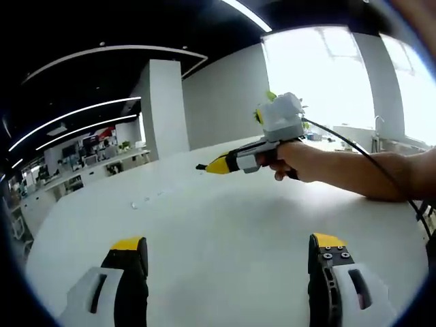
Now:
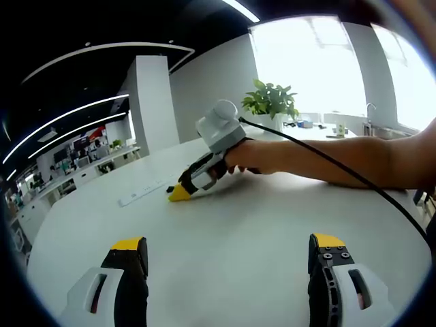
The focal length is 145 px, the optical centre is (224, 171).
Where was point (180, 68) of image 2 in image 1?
[193, 74]
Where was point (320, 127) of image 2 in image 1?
[329, 140]
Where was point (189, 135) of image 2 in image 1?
[200, 143]
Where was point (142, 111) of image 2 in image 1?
[153, 114]
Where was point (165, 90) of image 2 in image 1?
[178, 95]
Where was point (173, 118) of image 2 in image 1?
[184, 124]
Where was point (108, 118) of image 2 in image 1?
[119, 119]
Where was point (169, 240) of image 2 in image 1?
[182, 244]
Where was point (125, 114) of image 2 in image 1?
[136, 116]
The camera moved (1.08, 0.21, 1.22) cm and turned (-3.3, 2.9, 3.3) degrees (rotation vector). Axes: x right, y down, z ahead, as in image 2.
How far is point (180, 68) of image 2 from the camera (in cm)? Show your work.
Same point in image 1: (193, 74)
Lens distortion: too large to triangulate
Estimated depth ≈ 275.7 cm
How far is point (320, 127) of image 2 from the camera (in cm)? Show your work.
Same point in image 1: (329, 140)
Lens distortion: too large to triangulate
Estimated depth ≈ 93.2 cm
